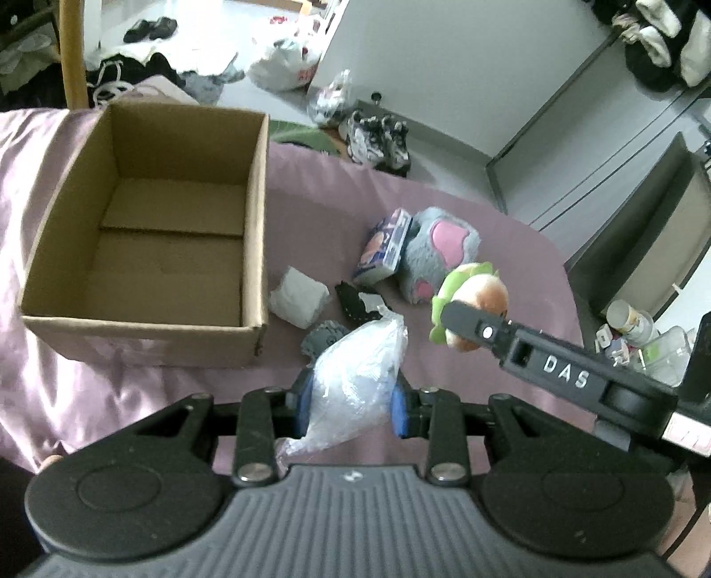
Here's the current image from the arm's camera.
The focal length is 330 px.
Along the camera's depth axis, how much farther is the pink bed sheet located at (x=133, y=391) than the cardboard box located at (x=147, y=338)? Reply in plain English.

I'd say 1.8 inches.

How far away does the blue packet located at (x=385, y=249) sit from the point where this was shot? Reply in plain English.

About 11.4 inches.

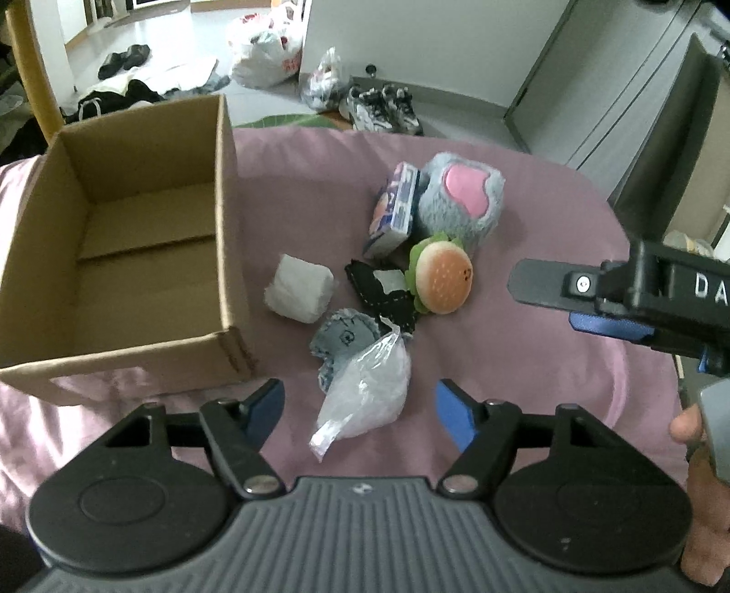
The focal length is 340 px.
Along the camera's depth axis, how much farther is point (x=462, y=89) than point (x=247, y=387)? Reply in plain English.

I'd say 36.4 inches.

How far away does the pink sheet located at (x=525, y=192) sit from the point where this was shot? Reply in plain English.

About 13.3 inches.

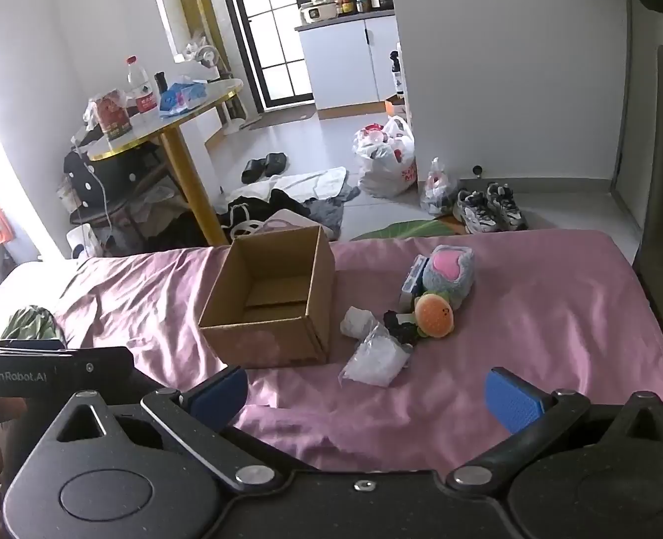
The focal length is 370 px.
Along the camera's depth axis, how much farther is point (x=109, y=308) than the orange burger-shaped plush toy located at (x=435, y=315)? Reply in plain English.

I'd say 9.7 inches.

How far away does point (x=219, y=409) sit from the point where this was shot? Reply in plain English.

About 4.0 inches.

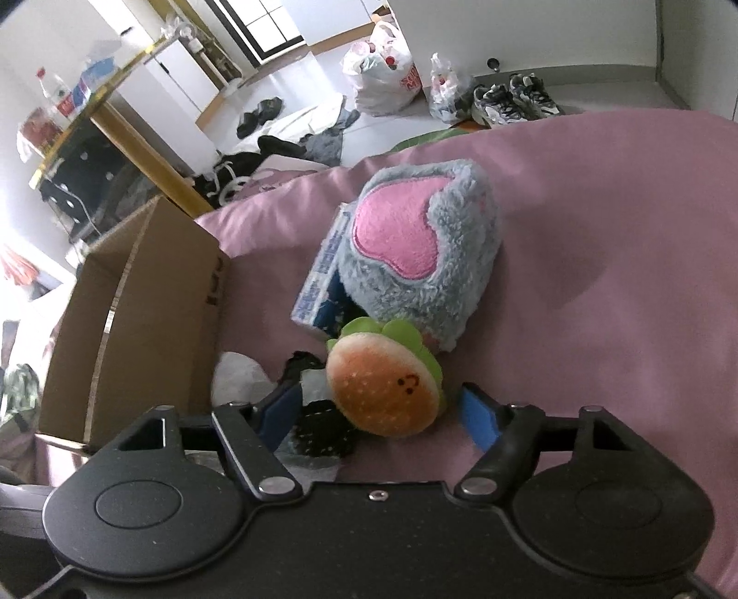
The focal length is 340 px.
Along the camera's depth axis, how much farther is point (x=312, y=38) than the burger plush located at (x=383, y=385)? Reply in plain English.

I'd say 63.2 inches.

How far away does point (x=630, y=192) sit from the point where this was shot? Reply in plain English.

About 6.2 inches.

